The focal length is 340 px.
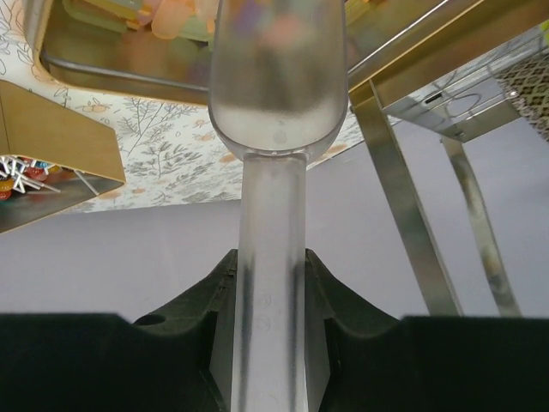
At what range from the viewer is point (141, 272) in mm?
584

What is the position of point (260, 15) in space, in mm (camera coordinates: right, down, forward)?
(-5, -71, 122)

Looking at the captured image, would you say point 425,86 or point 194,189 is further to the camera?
point 194,189

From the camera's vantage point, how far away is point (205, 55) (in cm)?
20.2

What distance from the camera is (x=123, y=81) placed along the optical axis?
0.16 metres

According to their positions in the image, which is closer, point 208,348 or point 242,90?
point 208,348

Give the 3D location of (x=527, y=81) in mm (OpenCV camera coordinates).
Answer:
(227, -115, 299)

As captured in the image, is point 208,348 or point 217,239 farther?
point 217,239

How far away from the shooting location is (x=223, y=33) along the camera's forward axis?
12.8 cm

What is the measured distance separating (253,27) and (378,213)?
53.5 cm

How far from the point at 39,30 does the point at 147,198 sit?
438 mm

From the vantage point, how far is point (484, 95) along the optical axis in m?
0.37

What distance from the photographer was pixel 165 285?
1.994 feet

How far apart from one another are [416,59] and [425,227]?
10.9 cm

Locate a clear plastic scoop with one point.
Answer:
(276, 77)

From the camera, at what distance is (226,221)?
0.75 metres

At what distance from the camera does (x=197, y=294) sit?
0.09m

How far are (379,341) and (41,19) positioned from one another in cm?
14.2
